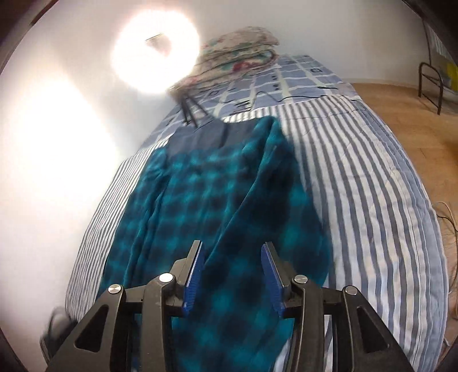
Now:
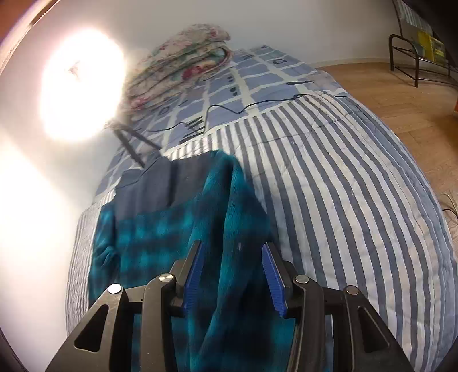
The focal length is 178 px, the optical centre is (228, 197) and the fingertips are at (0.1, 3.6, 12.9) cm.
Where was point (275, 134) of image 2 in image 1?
[302, 115]
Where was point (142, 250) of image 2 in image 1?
[192, 172]
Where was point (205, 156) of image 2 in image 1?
[252, 120]
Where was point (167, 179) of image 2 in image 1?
[221, 131]
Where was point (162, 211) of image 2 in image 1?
[214, 149]
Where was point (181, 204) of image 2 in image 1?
[231, 145]
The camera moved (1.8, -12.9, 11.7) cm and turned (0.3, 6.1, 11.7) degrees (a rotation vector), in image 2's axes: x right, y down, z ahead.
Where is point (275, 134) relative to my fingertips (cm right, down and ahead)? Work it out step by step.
Match in image 1: (302, 115)
Lens distortion: too large to triangulate
Depth by eye: about 30.5 cm
Right of the camera: about 8.6 cm
Down from the camera: about -11.6 cm
From the fingertips = (right, down, depth) - fingertips = (8.6, -11.6, 30.5) - (0.1, 3.6, 12.9) = (8.5, -15.2, 17.6) cm
Between the fingers? no
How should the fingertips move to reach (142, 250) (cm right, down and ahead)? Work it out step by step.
Match in image 1: (192, 172)
Lens distortion: too large to triangulate
Depth by eye: about 27.3 cm
Right of the camera: about -14.9 cm
Down from the camera: about 9.2 cm
From the fingertips = (right, down, depth) - fingertips = (-14.9, 9.2, 27.3) - (0.1, 3.6, 12.9) = (-15.0, 5.6, 14.4) cm
Between the fingers? no
